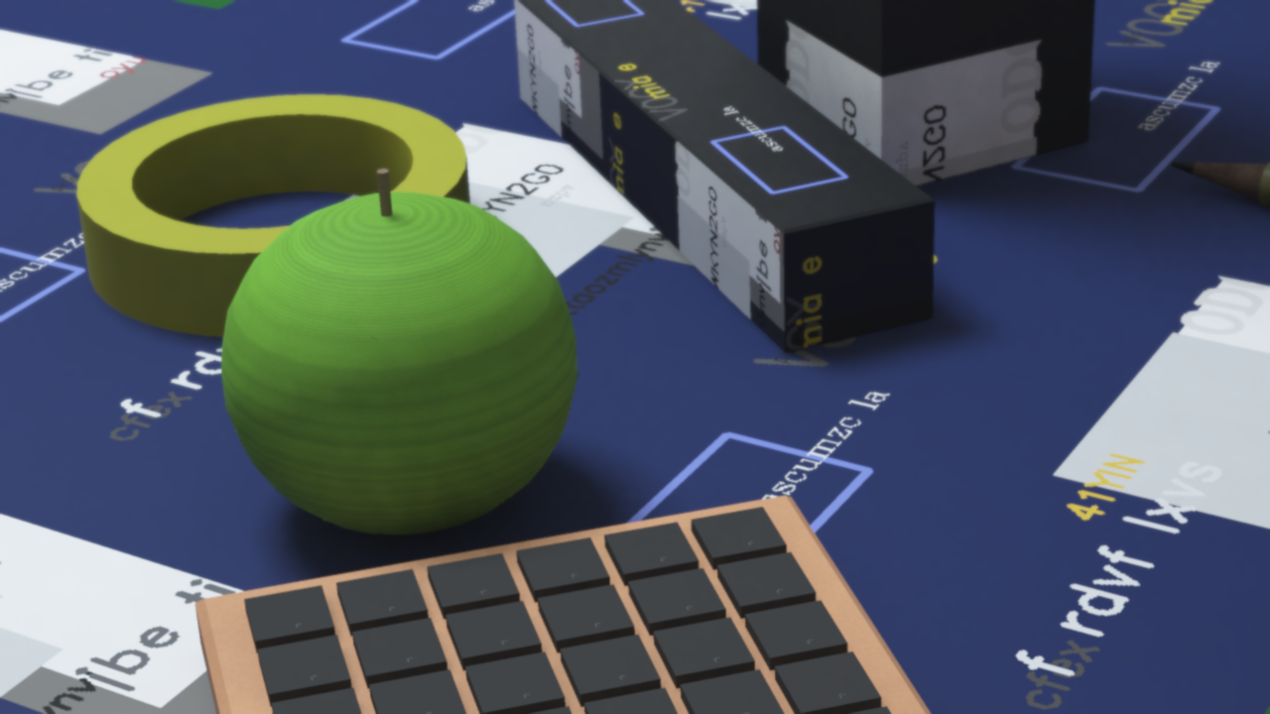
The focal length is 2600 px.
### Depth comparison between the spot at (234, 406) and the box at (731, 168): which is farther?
the box at (731, 168)

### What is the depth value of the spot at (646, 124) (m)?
0.706 m

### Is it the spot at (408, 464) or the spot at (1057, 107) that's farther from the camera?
the spot at (1057, 107)

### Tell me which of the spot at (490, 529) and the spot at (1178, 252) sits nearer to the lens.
the spot at (490, 529)

